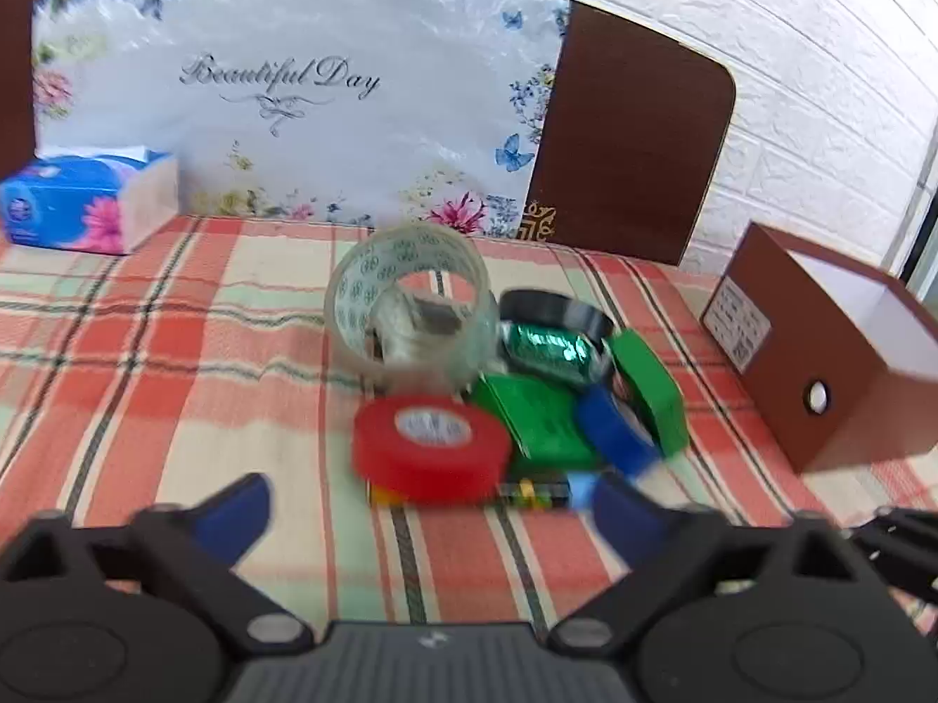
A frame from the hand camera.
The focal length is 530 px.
Which way should the wrist shift in the image, left or right, to go from hovering above the tissue pack to hovering above the blue tape roll located at [602, 422]? -> right
If the image were spun a whole turn in its own plane, would the tissue pack lie to the left or right of the blue tape roll located at [602, 422]? -> left
If the image were displayed upside down on a monitor, which of the blue tape roll located at [602, 422] or the black tape roll located at [523, 304] would a viewer see further up the screen? -> the blue tape roll
